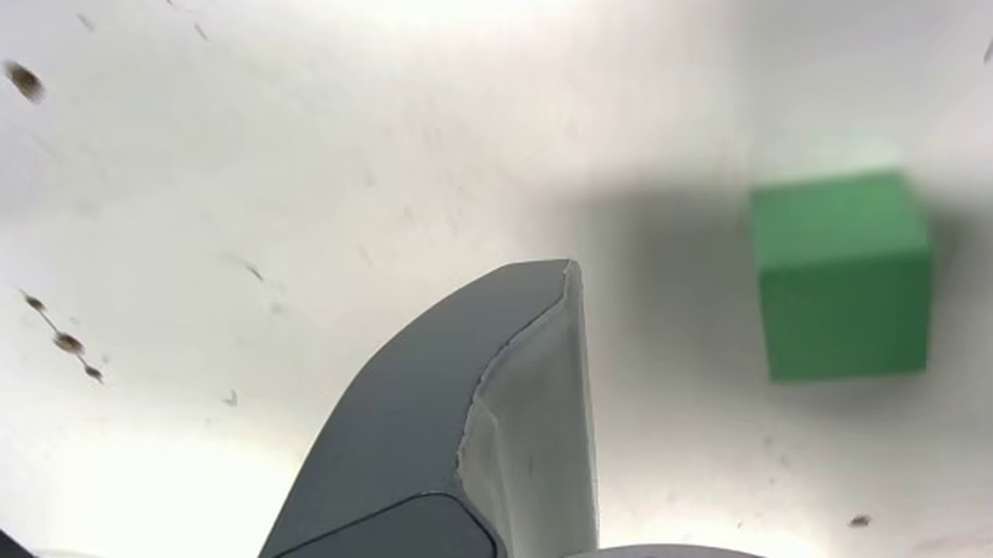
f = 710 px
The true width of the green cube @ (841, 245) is 3.8 centimetres.
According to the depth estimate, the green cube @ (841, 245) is 16.8 centimetres from the camera.
